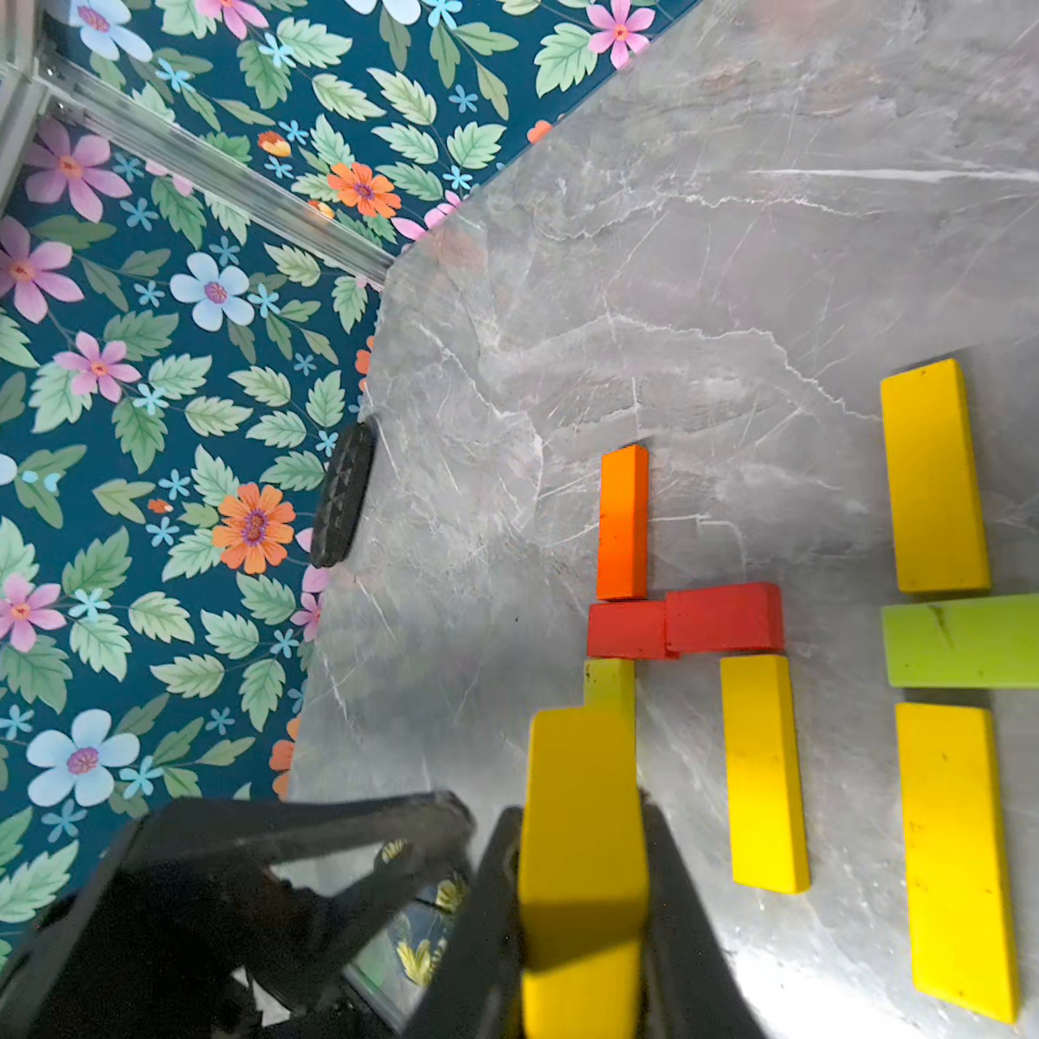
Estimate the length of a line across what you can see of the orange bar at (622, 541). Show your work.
Physical size ≈ 8.9 cm
Edges: (621, 600), (625, 446)
Size in pixels = sqrt((625 - 621)^2 + (600 - 446)^2) = 154 px
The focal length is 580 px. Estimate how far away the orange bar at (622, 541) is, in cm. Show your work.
Depth = focal length * physical size / size in pixels = 580 * 8.9 / 154 = 33.5 cm
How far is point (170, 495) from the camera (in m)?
0.67
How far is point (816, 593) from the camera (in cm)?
27.4
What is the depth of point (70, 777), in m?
0.59
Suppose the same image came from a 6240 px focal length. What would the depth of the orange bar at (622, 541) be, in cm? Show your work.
Depth = focal length * physical size / size in pixels = 6240 * 8.9 / 154 = 360.6 cm
